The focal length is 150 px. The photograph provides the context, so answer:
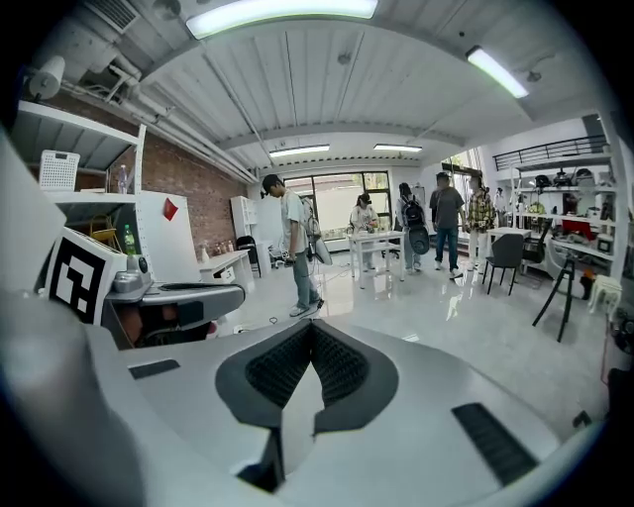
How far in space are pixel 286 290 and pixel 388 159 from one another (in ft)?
15.991

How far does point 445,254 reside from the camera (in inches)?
118.64

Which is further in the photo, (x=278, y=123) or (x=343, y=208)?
(x=343, y=208)

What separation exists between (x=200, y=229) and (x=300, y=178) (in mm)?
3423

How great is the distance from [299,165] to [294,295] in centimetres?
364.7

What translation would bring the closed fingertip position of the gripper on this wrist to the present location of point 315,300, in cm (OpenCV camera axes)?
(1.8, 64.6, 185.0)

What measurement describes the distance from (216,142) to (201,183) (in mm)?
919

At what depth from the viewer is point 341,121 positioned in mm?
2220

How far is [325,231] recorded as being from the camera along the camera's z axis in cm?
491.7

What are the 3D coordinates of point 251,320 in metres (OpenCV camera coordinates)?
(-0.801, 0.902, 1.700)

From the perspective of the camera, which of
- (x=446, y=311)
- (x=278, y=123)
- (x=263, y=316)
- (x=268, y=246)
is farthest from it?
(x=268, y=246)

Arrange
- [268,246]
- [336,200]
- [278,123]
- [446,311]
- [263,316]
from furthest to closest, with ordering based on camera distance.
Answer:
[336,200] → [268,246] → [278,123] → [263,316] → [446,311]

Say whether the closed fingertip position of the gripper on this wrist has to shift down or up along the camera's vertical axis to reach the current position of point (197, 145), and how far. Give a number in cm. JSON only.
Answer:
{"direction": "up", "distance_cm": 159.0}

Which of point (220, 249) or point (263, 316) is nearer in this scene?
point (263, 316)

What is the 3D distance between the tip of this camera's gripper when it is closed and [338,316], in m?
1.711

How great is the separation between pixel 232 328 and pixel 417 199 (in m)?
3.331

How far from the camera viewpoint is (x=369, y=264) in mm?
2934

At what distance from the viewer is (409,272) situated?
2451 mm

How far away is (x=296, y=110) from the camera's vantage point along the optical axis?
183.4cm

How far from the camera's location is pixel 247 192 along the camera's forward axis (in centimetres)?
422.1

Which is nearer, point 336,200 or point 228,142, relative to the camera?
point 228,142

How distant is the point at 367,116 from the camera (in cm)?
205.9

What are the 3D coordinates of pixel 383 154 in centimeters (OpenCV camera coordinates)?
(209.5, -284.9, 386.7)

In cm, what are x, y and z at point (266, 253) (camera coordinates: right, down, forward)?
(-114.3, 12.3, 348.9)

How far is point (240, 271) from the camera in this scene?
2.437 metres

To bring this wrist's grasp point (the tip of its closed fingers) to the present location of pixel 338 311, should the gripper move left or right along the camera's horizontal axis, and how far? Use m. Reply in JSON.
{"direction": "right", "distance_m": 0.294}

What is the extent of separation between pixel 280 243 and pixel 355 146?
3.390 meters
